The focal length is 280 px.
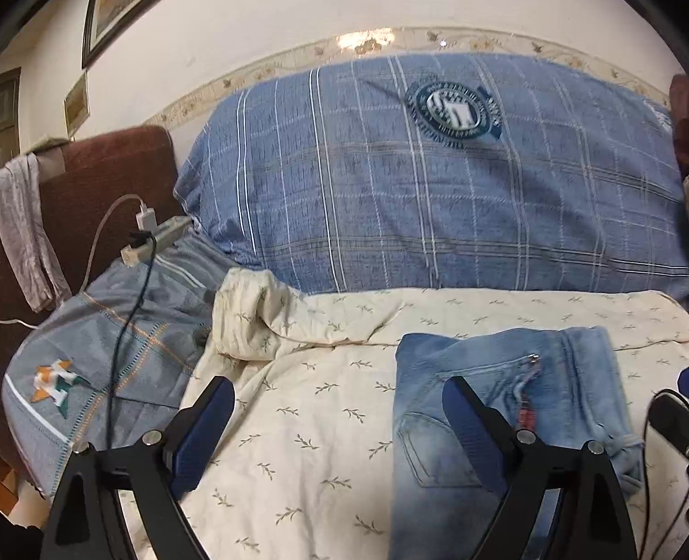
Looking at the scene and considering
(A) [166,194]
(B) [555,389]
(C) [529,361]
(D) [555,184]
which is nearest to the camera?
(B) [555,389]

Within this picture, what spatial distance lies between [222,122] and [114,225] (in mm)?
439

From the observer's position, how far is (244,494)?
0.184m

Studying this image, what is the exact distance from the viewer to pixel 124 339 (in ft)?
0.896

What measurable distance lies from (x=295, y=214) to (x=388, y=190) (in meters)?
0.158

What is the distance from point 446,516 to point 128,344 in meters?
0.379

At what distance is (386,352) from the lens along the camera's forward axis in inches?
13.26

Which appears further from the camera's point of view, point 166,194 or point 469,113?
point 166,194

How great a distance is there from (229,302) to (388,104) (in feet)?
1.284

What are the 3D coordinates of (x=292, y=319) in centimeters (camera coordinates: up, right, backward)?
(-5.6, -7.4, -39.0)

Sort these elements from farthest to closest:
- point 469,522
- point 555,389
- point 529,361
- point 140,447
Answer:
point 529,361, point 555,389, point 469,522, point 140,447

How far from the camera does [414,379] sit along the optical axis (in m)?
0.229

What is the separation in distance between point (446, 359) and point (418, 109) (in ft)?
1.230

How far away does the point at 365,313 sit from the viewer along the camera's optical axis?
0.395 meters

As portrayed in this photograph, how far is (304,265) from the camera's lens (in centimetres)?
46.1

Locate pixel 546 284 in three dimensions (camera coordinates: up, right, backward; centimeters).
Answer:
(0.0, 32.2, -36.1)

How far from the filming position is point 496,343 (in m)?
0.227

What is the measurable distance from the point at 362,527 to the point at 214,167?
59.9cm

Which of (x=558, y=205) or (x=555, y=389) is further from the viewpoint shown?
(x=558, y=205)

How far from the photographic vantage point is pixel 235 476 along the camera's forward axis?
0.202 meters

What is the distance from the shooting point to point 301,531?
5.90 inches

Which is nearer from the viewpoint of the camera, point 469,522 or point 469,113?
point 469,522

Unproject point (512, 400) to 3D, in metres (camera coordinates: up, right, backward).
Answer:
(-0.088, 0.129, -0.170)
